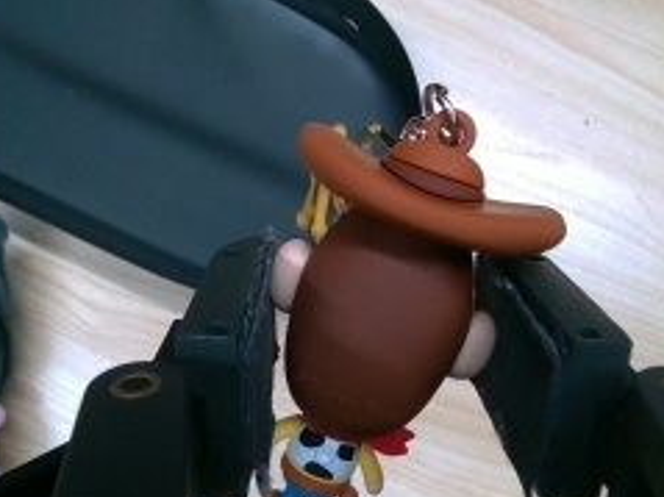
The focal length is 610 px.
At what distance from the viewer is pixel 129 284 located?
0.929ft

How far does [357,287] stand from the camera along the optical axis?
0.088 m

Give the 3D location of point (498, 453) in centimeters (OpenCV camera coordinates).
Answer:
(8.1, 10.0, 29.0)

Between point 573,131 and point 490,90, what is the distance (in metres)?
0.047

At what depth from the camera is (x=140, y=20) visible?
291mm

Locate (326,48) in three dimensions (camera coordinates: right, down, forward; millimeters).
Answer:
(-3, -97, 298)

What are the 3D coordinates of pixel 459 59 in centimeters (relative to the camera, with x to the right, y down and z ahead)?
(6.4, -9.4, 30.5)

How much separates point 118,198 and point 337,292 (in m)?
0.223

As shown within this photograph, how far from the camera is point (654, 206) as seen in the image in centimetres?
30.7

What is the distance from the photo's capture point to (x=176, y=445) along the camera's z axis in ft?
0.196

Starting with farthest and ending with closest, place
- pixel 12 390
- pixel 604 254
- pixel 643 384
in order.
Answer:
pixel 604 254
pixel 12 390
pixel 643 384

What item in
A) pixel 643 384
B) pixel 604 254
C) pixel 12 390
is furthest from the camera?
pixel 604 254

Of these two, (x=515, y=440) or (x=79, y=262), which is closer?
(x=515, y=440)

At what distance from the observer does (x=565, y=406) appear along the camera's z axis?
2.94 inches

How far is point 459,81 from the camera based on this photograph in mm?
304

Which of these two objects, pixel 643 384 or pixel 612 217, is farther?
pixel 612 217

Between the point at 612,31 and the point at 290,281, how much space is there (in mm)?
288

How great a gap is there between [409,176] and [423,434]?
228 mm

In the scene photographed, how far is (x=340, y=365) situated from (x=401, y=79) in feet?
0.738

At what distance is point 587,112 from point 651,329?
0.114 m

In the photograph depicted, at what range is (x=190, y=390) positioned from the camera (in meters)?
0.074

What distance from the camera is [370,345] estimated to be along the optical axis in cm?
8.7

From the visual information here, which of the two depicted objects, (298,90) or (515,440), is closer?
(515,440)
